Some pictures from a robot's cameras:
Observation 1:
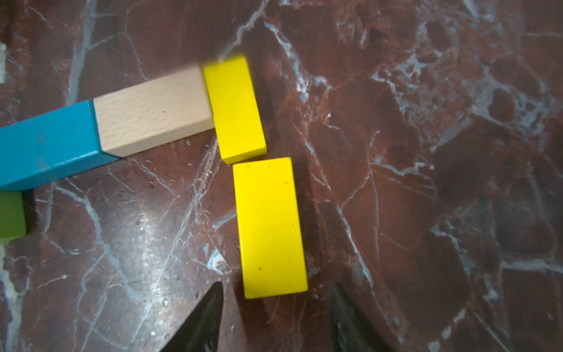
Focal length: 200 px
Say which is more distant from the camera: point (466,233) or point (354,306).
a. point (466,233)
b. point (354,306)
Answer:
a
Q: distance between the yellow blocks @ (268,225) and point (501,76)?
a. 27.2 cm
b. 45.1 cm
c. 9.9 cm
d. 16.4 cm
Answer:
d
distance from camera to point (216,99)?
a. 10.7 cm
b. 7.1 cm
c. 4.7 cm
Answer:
a
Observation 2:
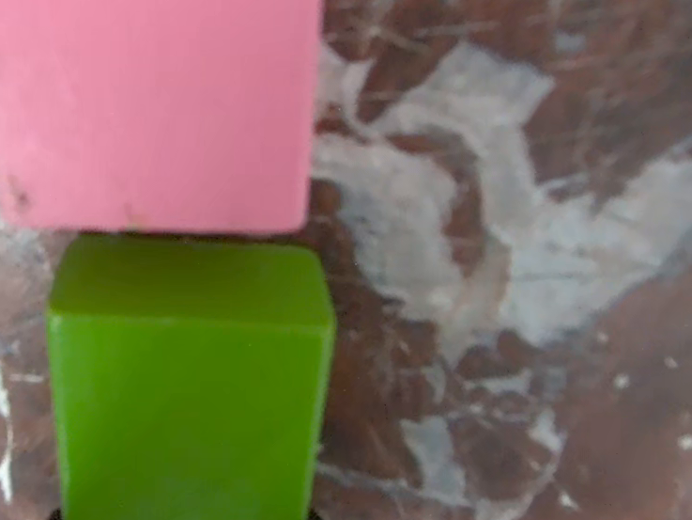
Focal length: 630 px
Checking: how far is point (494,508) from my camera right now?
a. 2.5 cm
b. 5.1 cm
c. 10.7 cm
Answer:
c
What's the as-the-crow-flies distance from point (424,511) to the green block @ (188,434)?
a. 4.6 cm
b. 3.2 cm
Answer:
a
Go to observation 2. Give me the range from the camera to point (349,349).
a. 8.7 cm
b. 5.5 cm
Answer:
a
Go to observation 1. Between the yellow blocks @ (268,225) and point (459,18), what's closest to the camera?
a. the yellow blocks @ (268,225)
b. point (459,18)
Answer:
a
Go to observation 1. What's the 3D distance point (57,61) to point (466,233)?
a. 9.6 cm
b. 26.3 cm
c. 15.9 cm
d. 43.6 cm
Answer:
b
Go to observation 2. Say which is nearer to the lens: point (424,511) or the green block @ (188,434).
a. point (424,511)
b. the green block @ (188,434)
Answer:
b
